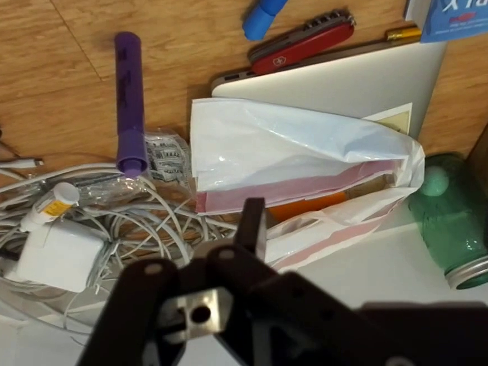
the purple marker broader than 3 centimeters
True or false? False
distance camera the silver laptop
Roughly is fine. It's roughly 39 centimeters from the lens.
